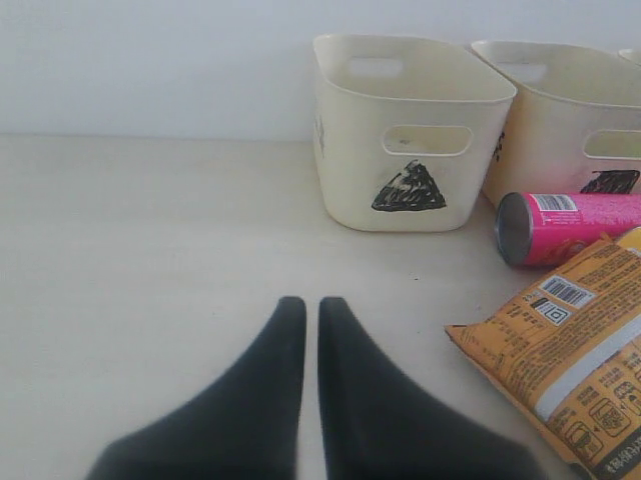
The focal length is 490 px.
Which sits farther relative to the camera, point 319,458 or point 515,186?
point 515,186

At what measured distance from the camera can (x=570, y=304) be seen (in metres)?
0.31

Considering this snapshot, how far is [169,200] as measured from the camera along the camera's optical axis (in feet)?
1.75

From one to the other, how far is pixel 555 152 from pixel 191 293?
356 mm

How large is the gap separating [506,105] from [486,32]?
233 mm

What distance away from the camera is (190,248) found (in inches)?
18.10

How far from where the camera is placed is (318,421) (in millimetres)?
312

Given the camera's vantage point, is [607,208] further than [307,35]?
No

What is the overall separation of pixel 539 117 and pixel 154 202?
0.39m

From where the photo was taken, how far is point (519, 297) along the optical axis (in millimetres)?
335

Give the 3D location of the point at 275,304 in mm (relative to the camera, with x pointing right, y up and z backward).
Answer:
(-34, -70, -400)

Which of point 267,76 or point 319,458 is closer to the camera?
point 319,458

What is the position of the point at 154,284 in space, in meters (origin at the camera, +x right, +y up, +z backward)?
(-0.136, -0.056, -0.413)

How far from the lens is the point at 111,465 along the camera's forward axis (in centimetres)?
5.2

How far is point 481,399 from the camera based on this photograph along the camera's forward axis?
333 mm

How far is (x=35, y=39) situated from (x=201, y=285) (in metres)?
0.39

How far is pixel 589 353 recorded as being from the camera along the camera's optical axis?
10.71 inches

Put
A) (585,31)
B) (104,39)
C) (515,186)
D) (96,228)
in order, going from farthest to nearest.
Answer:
1. (585,31)
2. (104,39)
3. (515,186)
4. (96,228)

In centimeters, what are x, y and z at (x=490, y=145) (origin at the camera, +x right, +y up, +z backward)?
(16.1, 6.8, -46.4)

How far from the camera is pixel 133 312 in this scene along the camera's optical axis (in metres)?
0.38

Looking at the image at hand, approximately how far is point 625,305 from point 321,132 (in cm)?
31.7

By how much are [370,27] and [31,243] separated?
44.3cm

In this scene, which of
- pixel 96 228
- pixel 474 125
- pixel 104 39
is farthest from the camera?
pixel 104 39
